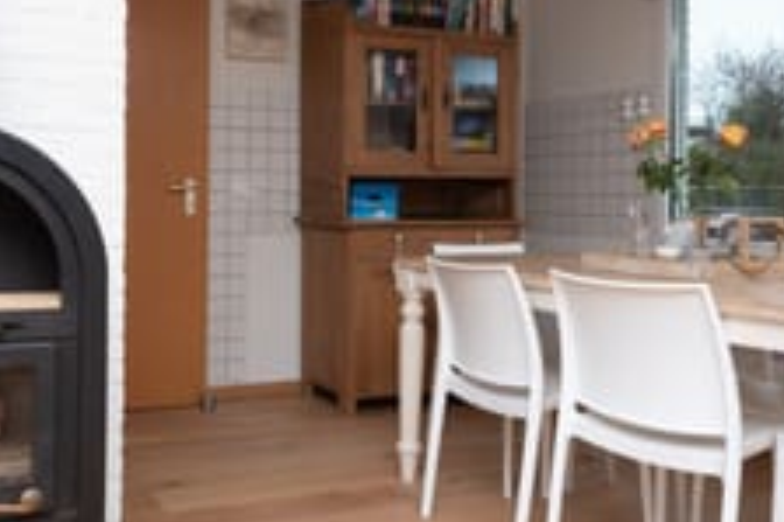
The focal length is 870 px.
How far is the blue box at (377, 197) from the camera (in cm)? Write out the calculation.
Edges: (348, 200), (401, 200)
Actual span: about 24.9 cm
Span in the image = 401 - 348 = 53 px
Distance = focal length * actual span / span in the image = 870 * 24.9 / 53 = 408.7 cm
